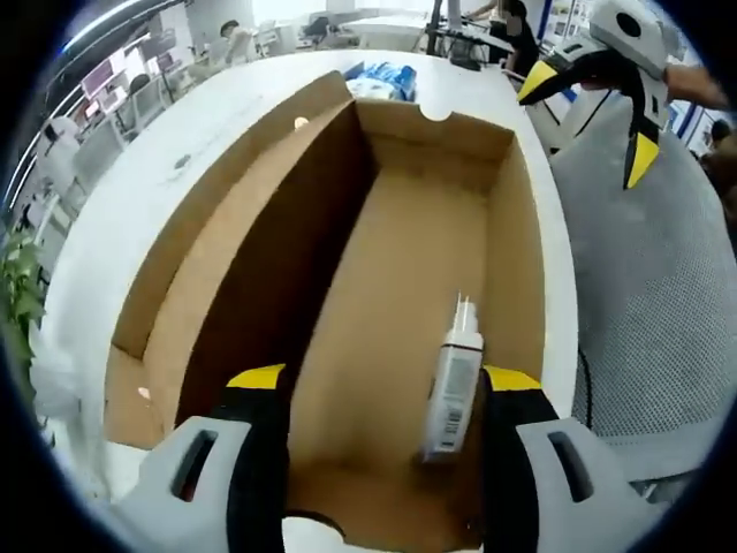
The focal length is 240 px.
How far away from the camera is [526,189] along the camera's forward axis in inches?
5.52

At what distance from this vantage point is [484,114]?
352 mm

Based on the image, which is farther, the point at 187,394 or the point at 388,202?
the point at 388,202

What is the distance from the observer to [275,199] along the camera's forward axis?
13.1cm

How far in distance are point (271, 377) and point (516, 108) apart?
0.60 metres

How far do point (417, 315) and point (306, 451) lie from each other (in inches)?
5.32

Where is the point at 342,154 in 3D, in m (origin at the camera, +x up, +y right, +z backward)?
(0.098, -0.031, -0.196)

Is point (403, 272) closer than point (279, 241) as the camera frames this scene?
No

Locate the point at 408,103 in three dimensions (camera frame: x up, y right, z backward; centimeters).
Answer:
(14.5, 2.6, -18.0)

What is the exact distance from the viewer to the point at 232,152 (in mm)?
232

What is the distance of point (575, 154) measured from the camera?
0.817 ft

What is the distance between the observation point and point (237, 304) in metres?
0.12

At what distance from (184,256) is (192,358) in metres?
0.16

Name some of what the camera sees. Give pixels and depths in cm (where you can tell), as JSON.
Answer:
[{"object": "white bottle", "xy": [453, 386], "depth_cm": 13.5}, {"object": "shoe box", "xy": [380, 277], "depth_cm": 19.9}, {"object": "white tabletop", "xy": [115, 173]}]

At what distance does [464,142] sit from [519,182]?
0.241ft

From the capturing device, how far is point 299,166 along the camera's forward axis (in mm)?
145

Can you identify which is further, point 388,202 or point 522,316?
point 388,202

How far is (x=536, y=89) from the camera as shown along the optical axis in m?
0.12
